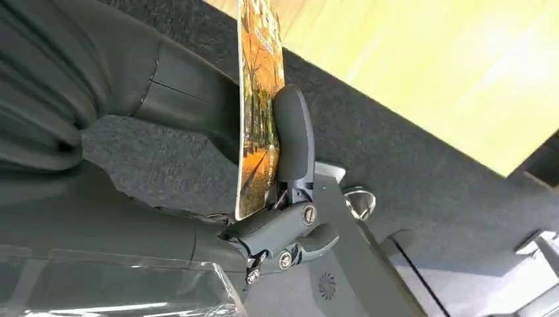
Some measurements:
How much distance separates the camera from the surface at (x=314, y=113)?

Roughly 47.0 inches.

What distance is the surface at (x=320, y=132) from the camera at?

Close to 49.8 inches.

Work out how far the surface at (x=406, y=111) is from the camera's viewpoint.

It's about 12.3 inches away.

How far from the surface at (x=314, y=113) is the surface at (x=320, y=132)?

Around 4.2 inches, point to point.

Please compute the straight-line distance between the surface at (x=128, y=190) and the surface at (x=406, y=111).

About 45.2 inches, straight-line.

